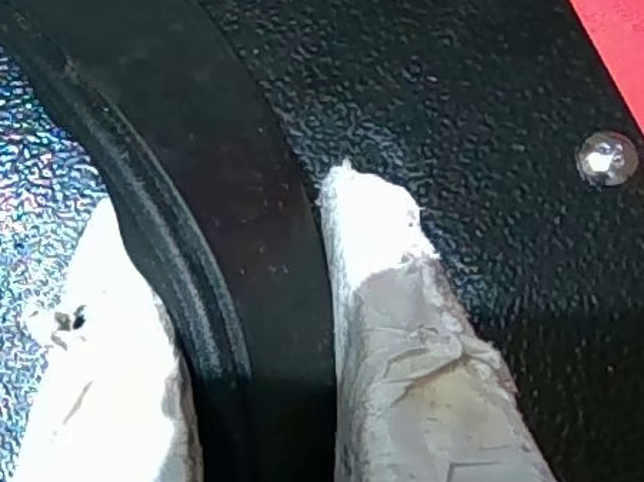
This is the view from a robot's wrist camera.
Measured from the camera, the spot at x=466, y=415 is 9.0 centimetres away.
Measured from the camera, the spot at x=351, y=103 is 16.1 centimetres away.
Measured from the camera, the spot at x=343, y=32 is 16.4 centimetres away.
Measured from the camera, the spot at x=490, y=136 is 16.1 centimetres away.
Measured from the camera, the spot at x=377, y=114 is 16.0 centimetres away.
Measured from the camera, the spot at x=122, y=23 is 11.3 centimetres away.
